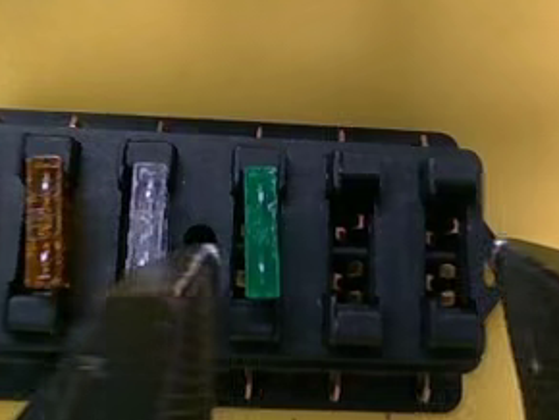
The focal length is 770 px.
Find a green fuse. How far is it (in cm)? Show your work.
Location: (263, 272)
Edge pixels: (258, 168), (263, 297)
Span in the image = √((263 − 258)² + (297 − 168)²) = 129 px
True span ≈ 1.9 cm
Distance = focal length × true span / span in the image = 770 × 1.9 / 129 = 11.3 cm
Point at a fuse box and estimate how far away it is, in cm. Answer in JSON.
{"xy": [349, 232], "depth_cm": 12.0}
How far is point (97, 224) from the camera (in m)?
0.116
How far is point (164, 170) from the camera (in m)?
0.114
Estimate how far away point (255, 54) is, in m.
0.144
